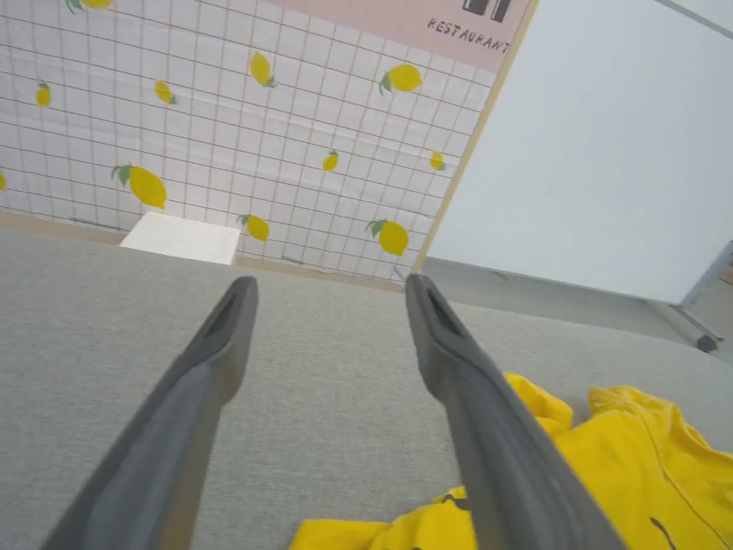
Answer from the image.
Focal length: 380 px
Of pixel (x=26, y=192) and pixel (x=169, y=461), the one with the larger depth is pixel (x=26, y=192).
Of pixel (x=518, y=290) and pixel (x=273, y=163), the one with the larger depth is pixel (x=518, y=290).
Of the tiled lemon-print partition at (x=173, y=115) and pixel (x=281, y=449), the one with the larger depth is the tiled lemon-print partition at (x=173, y=115).
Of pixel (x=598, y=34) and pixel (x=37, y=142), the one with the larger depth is pixel (x=598, y=34).
